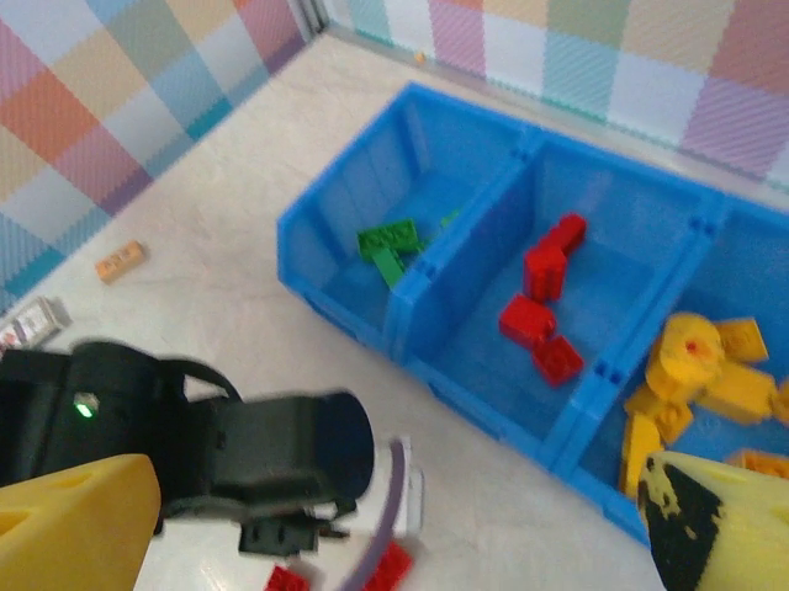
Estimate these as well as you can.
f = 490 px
Q: Which side of the jaws is the yellow lego near [741, 397] on in the picture, left or right?
A: right
Q: Does the red lego near [557, 360] lie within 80 cm of the gripper's fingertips in a direct line? Return a boolean.
A: true
Q: Is a 40 cm forward movement of the gripper going to overshoot the yellow lego near [741, 397] with the fingertips? Return a boolean.
A: true
